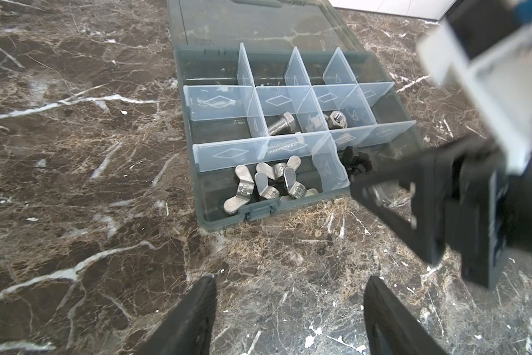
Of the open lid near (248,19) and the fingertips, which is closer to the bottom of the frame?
the fingertips
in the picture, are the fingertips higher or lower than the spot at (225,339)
higher
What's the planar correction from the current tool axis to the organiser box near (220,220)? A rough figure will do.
left 6 centimetres / down 4 centimetres
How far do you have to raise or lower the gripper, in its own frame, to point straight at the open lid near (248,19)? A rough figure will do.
up 12 centimetres
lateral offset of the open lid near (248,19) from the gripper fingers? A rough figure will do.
left 7 centimetres
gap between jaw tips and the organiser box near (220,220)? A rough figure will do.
about 11 centimetres
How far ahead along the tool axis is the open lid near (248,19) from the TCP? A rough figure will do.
about 38 centimetres
